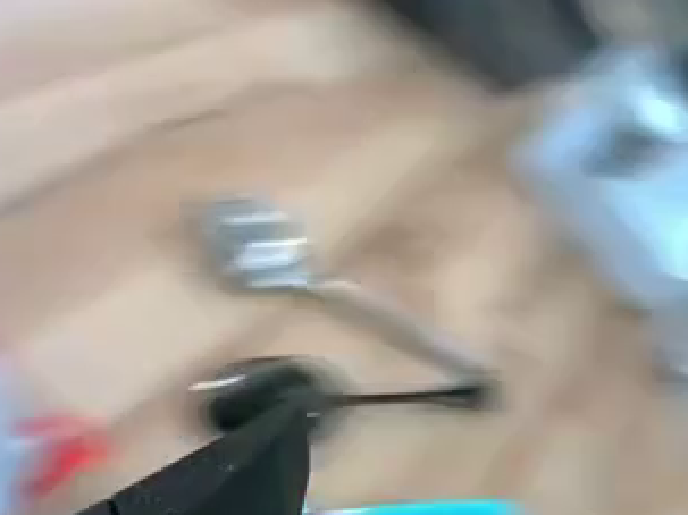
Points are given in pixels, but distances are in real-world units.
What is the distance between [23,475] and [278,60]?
0.865 feet

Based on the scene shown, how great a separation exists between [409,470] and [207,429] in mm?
118

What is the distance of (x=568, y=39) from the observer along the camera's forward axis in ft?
1.866

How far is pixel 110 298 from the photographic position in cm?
33.5

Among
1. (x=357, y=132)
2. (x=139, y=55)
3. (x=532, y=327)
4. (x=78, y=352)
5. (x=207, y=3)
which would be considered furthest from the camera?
(x=532, y=327)

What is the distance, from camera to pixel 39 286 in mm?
320

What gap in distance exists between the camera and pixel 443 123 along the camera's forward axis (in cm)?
51.5

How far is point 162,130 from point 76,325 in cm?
10.8

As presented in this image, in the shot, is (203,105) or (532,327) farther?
(532,327)

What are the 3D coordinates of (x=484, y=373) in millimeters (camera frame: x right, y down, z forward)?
(90, 73, 457)

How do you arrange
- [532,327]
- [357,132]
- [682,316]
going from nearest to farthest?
1. [357,132]
2. [532,327]
3. [682,316]

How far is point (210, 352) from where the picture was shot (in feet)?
1.155

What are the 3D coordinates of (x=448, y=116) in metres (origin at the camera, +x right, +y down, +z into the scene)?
(0.075, -0.099, 0.520)

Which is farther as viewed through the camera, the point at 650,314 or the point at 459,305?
the point at 650,314

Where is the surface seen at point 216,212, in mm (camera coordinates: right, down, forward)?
(-58, -21, 371)

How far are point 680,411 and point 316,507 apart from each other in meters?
0.378

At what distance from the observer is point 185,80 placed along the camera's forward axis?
397 mm

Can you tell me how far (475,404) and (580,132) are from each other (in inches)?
8.37

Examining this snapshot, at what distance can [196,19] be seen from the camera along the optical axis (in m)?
0.415

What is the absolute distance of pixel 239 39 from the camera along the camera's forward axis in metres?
0.427

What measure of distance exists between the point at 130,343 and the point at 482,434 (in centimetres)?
21.5

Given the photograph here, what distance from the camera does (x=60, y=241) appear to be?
0.331m

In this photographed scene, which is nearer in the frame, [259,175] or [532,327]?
[259,175]
